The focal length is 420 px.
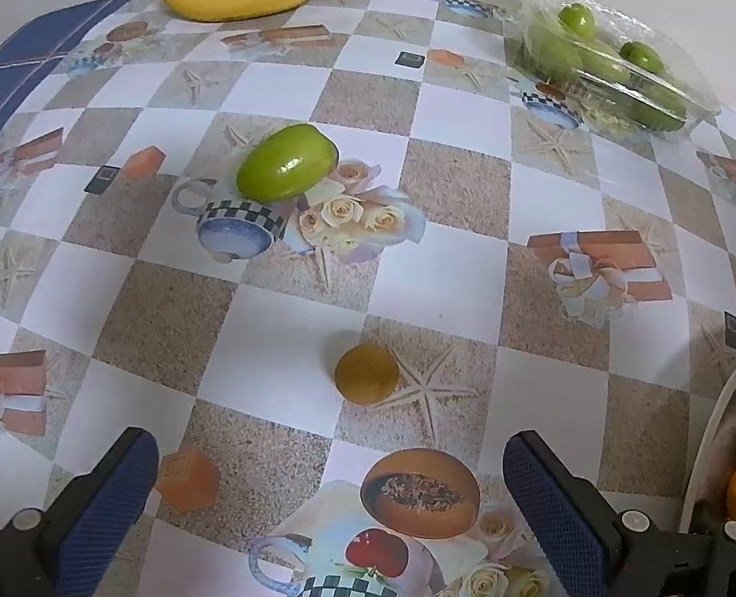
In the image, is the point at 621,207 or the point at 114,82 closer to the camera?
the point at 621,207

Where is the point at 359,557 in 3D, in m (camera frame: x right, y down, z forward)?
(-0.001, 0.110, 0.152)

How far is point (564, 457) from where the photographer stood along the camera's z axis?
6.87 inches

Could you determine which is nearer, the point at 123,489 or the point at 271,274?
the point at 123,489

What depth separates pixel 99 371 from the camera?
17.9 cm

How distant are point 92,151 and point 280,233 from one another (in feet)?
0.567

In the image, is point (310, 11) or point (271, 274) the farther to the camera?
point (310, 11)

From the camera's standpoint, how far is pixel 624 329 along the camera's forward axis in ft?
0.667

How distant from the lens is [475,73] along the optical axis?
0.288 meters

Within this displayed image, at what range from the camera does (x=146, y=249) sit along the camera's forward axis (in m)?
0.211

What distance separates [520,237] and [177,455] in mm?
210

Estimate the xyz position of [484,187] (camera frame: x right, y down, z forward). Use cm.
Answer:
(7.1, -6.6, 23.7)

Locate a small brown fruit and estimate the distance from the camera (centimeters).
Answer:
[366,374], 16.8 centimeters

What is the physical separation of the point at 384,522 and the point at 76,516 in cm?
13.1

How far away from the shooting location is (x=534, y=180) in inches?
9.52

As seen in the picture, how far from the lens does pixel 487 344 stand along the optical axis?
0.646 ft

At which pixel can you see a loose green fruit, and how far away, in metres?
(287,162), 0.203 metres

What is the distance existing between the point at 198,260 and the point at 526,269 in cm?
17.7

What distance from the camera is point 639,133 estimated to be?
10.94 inches
